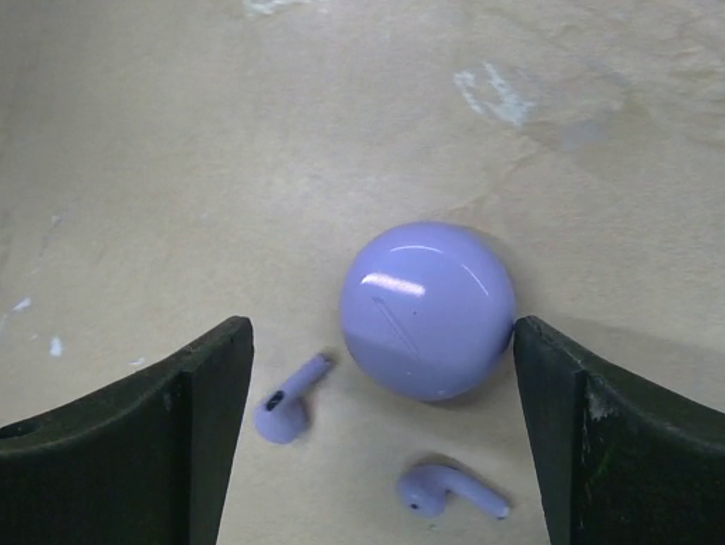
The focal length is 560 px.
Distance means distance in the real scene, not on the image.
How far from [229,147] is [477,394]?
112 mm

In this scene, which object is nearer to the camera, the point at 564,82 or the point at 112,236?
the point at 564,82

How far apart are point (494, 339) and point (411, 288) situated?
2.6 centimetres

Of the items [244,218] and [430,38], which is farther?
[244,218]

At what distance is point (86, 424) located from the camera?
8.0 centimetres

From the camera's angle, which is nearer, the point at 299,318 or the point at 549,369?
the point at 549,369

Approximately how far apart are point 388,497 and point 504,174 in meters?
0.11

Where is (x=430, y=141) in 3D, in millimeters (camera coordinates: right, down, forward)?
(20, -39, 164)

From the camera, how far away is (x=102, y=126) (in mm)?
200

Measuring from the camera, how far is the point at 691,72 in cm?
14.1

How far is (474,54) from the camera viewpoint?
0.518ft

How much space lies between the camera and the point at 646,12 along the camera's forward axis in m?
0.14

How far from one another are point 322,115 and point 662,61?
0.10m

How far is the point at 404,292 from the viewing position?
0.15 meters

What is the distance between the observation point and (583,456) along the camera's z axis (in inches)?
3.83

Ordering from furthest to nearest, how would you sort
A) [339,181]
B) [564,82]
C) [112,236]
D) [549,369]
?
[112,236] → [339,181] → [564,82] → [549,369]

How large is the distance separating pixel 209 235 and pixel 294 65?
0.204ft

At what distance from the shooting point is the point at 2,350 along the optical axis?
0.22 m

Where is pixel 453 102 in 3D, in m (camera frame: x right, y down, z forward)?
(0.027, -0.050, 0.161)

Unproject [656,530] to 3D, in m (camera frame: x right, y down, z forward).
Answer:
(0.039, 0.034, 0.071)

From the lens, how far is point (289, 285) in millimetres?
181

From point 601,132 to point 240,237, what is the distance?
0.379 feet

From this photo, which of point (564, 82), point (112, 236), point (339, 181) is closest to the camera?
point (564, 82)
